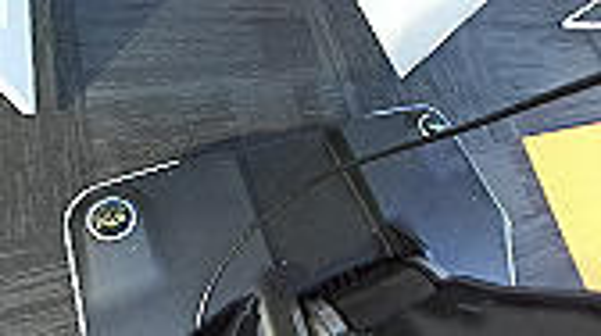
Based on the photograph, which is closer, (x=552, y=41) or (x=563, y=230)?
(x=563, y=230)

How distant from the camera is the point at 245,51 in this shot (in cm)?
84.7

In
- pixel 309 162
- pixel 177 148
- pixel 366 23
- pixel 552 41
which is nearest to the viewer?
pixel 309 162

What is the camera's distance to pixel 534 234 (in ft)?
3.220

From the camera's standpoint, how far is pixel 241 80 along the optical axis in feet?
2.692

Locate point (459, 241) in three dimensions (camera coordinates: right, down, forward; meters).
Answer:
(0.277, 0.109, 0.542)

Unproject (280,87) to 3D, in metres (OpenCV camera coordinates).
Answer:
(-0.041, -0.238, 0.851)

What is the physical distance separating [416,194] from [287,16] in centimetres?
66.2

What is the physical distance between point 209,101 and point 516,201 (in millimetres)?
961

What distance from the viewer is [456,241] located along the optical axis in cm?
54.0

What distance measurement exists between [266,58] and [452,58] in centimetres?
64.8

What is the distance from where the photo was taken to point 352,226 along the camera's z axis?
51.2 centimetres

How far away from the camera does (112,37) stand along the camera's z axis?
2.450ft

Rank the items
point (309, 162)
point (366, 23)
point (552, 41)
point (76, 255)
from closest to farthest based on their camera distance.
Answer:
point (76, 255) → point (309, 162) → point (366, 23) → point (552, 41)

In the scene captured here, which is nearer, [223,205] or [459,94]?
[223,205]

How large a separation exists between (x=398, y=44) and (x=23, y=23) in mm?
841

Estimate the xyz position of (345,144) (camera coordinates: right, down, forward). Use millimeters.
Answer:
(85, -56, 556)

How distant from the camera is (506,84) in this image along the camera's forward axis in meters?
1.120

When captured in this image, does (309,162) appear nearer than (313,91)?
Yes

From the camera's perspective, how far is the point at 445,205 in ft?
1.833

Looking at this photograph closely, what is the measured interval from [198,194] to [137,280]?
132 mm

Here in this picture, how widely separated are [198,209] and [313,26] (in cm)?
71.7

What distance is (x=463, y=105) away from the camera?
1.032 meters
